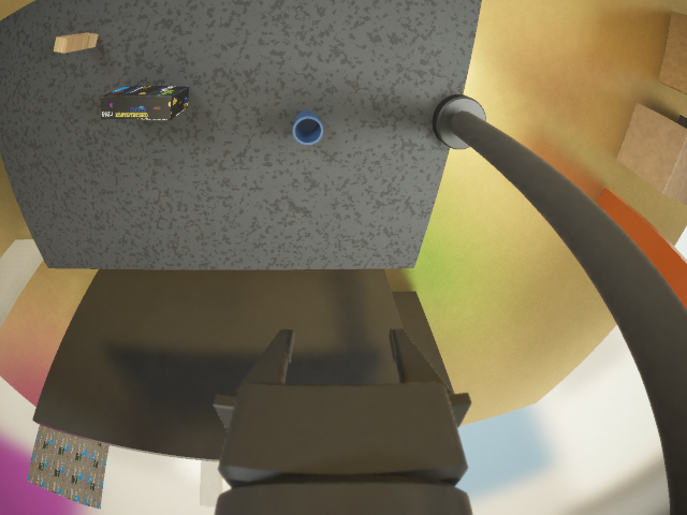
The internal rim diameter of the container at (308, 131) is 1.3 inches.
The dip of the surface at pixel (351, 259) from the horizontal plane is 0 degrees.
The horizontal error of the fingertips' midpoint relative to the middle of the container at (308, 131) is 0.3 inches.
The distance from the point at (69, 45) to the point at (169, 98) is 7.1 inches.
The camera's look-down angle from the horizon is 49 degrees.
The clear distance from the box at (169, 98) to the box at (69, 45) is 3.5 inches.
